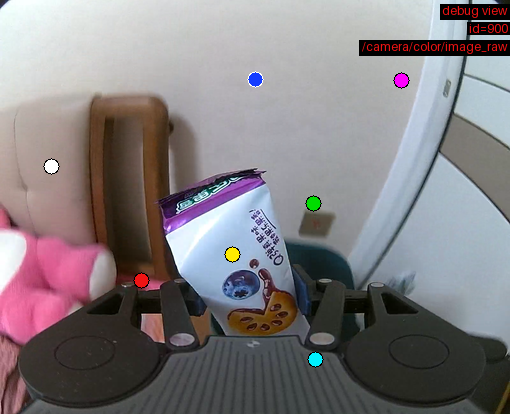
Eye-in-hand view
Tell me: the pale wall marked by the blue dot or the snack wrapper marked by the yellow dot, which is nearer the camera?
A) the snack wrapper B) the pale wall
A) the snack wrapper
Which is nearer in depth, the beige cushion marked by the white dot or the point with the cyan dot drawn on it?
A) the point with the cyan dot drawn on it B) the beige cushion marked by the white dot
A) the point with the cyan dot drawn on it
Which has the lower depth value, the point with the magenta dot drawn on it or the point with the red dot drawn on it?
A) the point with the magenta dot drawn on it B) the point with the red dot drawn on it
A) the point with the magenta dot drawn on it
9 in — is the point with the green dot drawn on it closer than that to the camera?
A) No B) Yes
A) No
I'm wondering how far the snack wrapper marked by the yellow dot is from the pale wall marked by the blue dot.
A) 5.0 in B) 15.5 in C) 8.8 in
B) 15.5 in
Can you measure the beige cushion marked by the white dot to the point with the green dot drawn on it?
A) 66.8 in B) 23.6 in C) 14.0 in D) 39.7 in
B) 23.6 in
